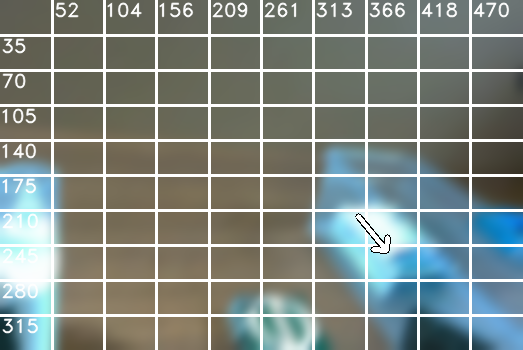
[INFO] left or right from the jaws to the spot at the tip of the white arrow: right
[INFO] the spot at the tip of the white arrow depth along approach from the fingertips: 223 millimeters
